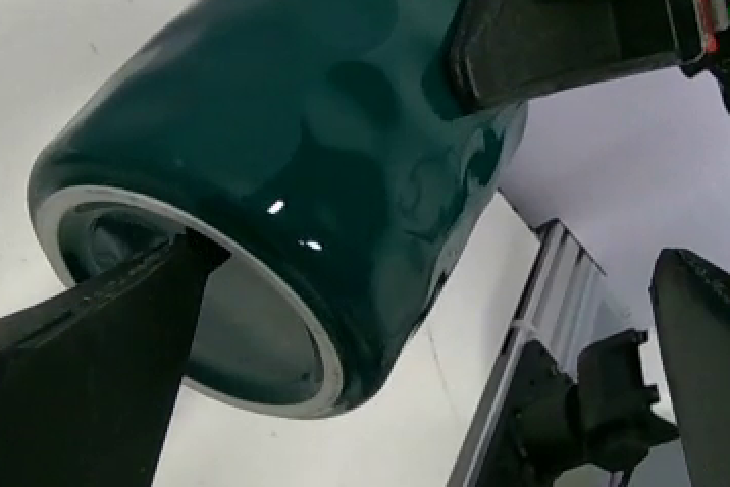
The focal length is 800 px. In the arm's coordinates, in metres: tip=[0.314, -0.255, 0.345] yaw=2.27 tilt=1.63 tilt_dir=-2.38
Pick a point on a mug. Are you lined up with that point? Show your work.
Mug: pixel (296, 161)
Where the gripper would land if lowered vertically: (400, 276)
Gap right in the image: about -0.030 m
Gap up in the image: about 0.007 m
Image right, in the arm's axes = (cos(yaw), sin(yaw)) = (cos(2.27), sin(2.27)) = (-0.644, 0.765)
Image up, in the arm's axes = (-sin(yaw), cos(yaw)) = (-0.765, -0.644)
Move = gap right * image right + gap up * image up = -0.030 * (-0.644, 0.765) + 0.007 * (-0.765, -0.644) = (0.014, -0.027) m
Goal = tip + move = (0.314, -0.255) + (0.014, -0.027) = (0.328, -0.282) m
Length of the move = sqrt(0.014^2 + (-0.027)^2) = 0.030 m
Lined up (within 0.02 m)? 0.030 >= 0.02, so no
